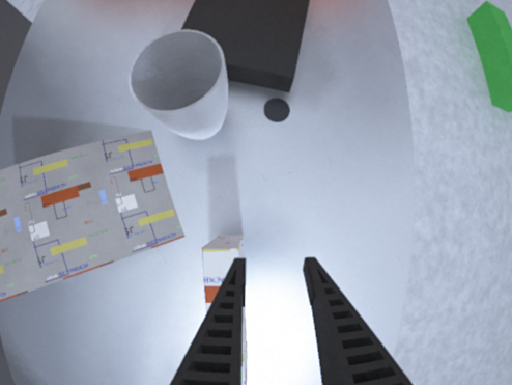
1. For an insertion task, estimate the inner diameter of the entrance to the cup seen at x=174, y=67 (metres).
0.059
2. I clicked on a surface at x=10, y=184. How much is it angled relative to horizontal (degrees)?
32
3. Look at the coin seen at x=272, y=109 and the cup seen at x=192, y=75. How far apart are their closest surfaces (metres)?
0.036
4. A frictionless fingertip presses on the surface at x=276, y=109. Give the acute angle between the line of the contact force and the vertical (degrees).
0
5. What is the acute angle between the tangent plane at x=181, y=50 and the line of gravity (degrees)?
1
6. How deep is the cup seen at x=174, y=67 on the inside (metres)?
0.088
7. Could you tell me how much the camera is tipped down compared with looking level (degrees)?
86
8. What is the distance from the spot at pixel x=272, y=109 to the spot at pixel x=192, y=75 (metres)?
0.079
